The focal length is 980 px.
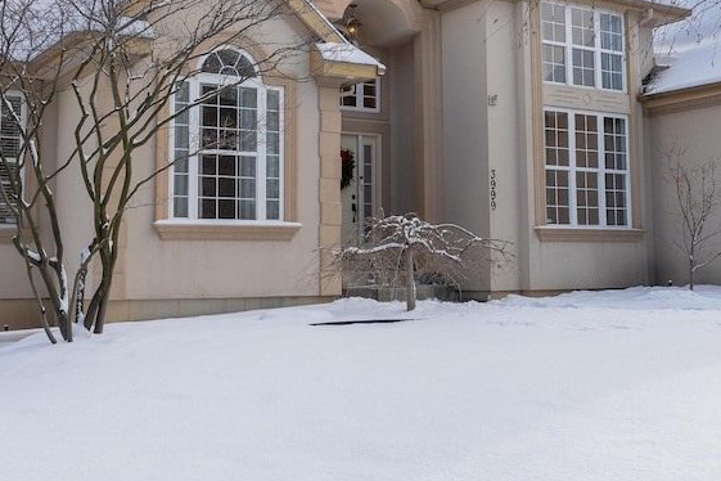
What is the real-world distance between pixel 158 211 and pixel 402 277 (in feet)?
10.3

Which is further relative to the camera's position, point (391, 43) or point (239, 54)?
point (391, 43)

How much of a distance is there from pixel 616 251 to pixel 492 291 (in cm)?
256

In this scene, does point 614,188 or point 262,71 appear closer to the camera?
point 262,71

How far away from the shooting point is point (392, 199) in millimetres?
16921

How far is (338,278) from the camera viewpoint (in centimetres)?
1308

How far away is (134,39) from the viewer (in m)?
11.0

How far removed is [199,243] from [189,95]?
1.86 meters

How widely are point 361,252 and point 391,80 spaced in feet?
20.1

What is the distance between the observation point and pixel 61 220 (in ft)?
43.2

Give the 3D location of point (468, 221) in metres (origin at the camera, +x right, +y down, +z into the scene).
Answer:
(1.71, -0.29, 15.39)

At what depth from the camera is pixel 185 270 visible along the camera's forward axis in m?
12.3

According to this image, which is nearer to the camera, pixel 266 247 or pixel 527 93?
pixel 266 247

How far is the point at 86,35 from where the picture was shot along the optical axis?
10.6 metres

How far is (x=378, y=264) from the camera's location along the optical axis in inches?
466

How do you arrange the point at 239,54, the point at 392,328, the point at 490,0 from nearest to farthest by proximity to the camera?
1. the point at 392,328
2. the point at 239,54
3. the point at 490,0

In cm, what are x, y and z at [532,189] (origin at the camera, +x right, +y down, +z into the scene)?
(270, -79, 1515)

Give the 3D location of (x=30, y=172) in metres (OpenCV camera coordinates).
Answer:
(-4.32, -0.90, 13.18)

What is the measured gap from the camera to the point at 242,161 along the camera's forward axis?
12.8 meters

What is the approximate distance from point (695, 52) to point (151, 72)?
9.95 metres

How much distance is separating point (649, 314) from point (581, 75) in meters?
6.21

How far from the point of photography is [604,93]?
1611 cm

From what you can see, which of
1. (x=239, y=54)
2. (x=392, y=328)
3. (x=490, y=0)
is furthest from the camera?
(x=490, y=0)
